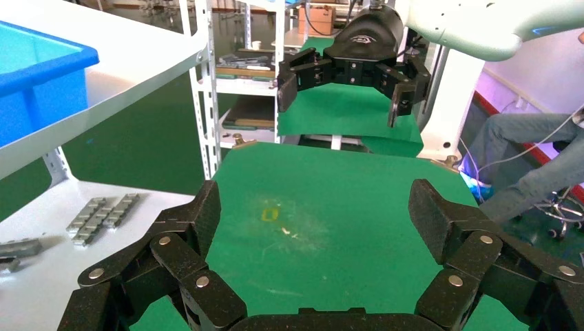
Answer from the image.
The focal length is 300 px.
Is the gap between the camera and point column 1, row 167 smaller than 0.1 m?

No

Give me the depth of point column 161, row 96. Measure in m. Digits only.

2.90

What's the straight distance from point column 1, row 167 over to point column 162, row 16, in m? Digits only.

4.85

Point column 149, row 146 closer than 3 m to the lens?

Yes

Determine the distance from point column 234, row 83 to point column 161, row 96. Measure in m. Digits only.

1.79

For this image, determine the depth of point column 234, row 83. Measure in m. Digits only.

1.45

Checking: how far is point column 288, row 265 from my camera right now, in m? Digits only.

0.48

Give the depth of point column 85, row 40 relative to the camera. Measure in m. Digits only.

0.53

